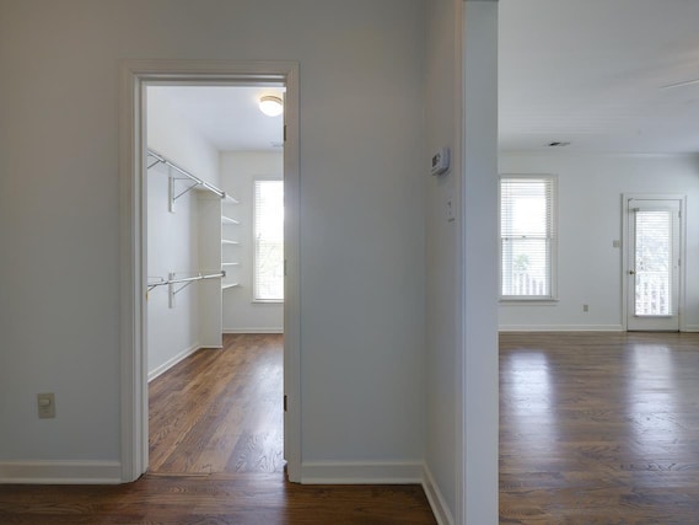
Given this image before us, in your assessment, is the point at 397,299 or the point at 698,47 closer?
the point at 397,299

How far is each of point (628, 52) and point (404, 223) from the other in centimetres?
257

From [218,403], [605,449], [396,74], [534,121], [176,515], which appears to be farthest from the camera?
[534,121]

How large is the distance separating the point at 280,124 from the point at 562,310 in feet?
15.9

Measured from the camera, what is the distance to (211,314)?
475 cm

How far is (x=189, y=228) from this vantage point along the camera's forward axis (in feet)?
14.5

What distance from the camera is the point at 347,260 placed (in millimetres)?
1988

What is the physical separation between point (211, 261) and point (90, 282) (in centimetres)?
282

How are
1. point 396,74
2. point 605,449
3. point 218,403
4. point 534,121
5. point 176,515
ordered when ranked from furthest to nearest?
point 534,121 > point 218,403 > point 605,449 > point 396,74 > point 176,515

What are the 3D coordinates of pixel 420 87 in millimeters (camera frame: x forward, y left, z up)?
(1982, -351, 866)

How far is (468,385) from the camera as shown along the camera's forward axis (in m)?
1.40

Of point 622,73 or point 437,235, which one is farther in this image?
point 622,73

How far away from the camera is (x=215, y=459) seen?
2.12 m

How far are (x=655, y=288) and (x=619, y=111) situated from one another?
10.5 feet

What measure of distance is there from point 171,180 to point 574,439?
3909mm

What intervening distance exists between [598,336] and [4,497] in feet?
21.3

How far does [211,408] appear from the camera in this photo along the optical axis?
112 inches

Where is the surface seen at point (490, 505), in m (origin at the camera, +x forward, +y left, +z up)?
(1.39, -0.49, -0.84)

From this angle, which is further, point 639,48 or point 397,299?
point 639,48

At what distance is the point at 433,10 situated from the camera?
1.83 m

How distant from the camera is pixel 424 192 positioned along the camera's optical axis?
6.49ft

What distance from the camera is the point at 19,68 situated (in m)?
1.87

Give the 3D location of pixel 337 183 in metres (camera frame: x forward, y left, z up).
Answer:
(1.98, 0.06, 0.39)
